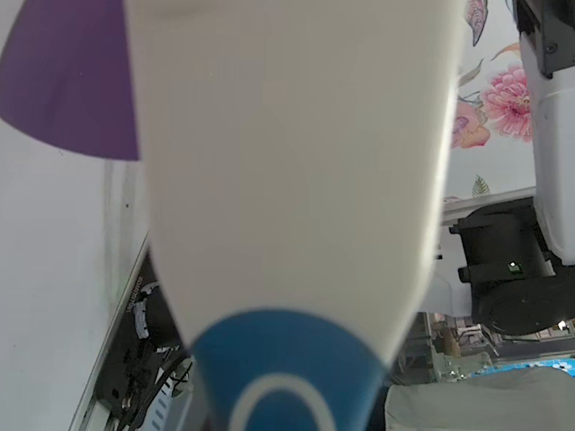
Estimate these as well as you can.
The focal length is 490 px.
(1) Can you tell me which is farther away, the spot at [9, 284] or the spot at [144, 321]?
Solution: spot at [144, 321]
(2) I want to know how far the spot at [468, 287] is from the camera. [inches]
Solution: 16.5
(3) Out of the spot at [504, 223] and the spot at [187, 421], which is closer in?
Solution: spot at [504, 223]
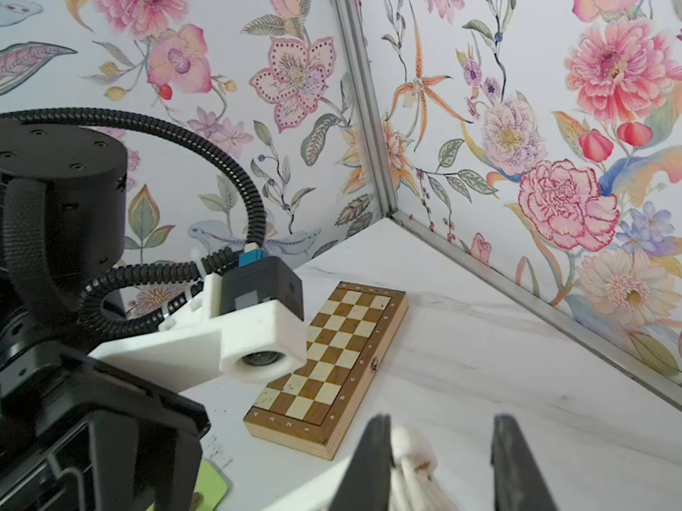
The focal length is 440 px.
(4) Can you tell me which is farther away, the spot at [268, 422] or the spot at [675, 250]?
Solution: spot at [268, 422]
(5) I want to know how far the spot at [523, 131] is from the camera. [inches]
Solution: 21.7
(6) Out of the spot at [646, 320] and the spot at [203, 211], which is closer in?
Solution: spot at [646, 320]
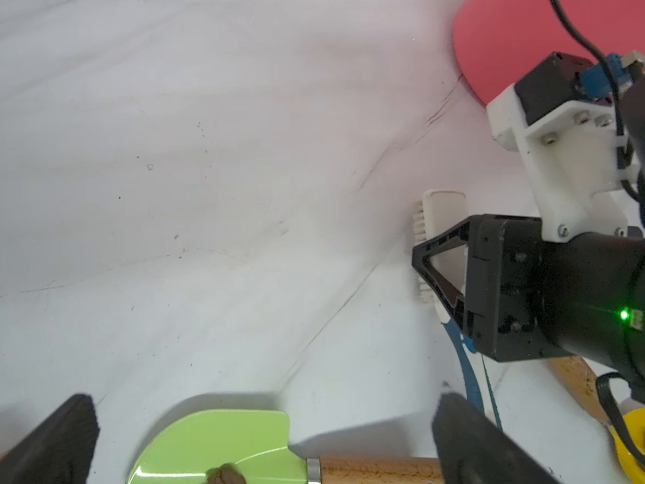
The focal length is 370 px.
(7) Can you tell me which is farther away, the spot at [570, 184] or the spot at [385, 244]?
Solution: spot at [385, 244]
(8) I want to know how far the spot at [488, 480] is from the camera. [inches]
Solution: 3.6
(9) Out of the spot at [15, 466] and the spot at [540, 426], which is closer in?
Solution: spot at [15, 466]
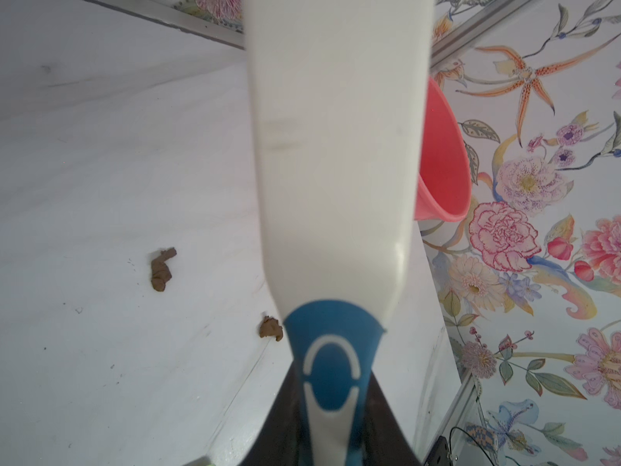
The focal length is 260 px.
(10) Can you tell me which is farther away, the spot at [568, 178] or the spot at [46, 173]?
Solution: spot at [568, 178]
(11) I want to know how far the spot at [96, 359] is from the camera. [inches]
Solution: 9.2
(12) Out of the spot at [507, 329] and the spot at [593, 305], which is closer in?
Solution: spot at [593, 305]
